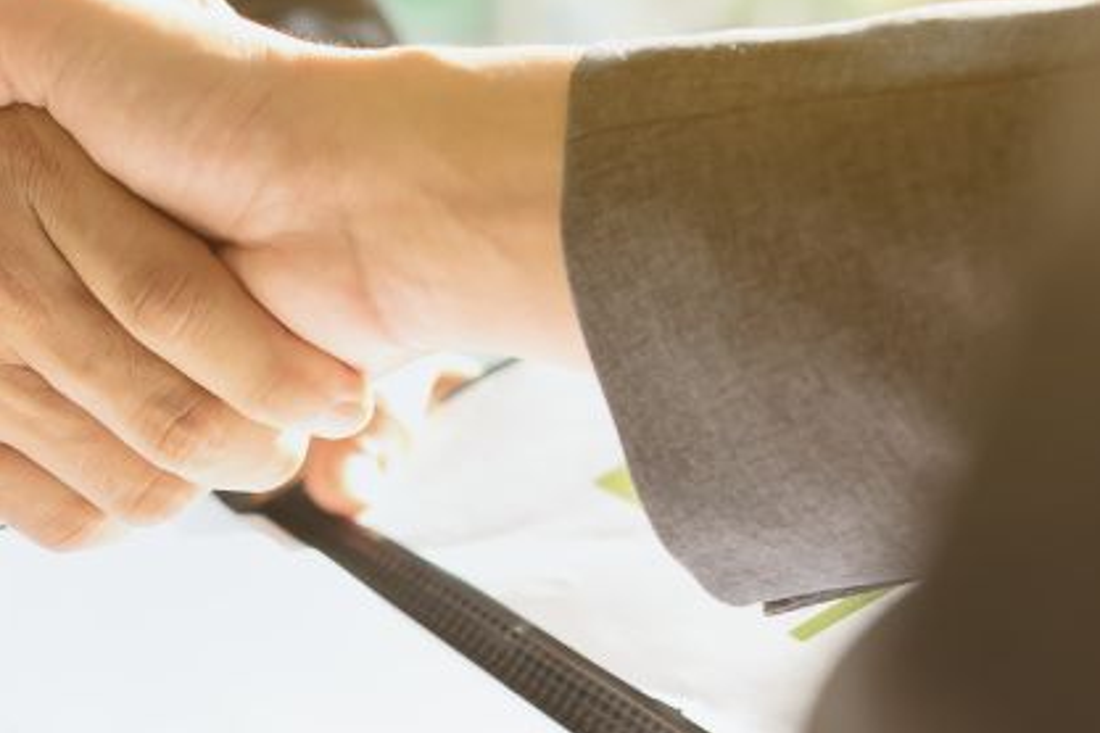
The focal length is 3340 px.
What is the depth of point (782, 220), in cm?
66.8
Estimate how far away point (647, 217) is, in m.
0.688
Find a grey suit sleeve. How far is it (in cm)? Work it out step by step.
Pixel: (811, 272)
Endpoints: (695, 573), (911, 14)
Apparent span = sqrt((911 - 695)^2 + (573 - 14)^2) = 599 px
Real span ≈ 12.1 cm
Distance from the camera = focal length * real span / apparent span = 3340 * 12.1 / 599 = 67.5 cm
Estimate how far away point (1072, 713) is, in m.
0.435
